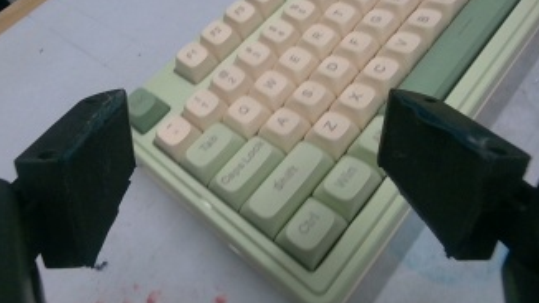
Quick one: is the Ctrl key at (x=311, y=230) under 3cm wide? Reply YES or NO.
YES
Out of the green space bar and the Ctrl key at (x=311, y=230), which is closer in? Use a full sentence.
Of the Ctrl key at (x=311, y=230) and the green space bar, the one nearer the lens is the Ctrl key.
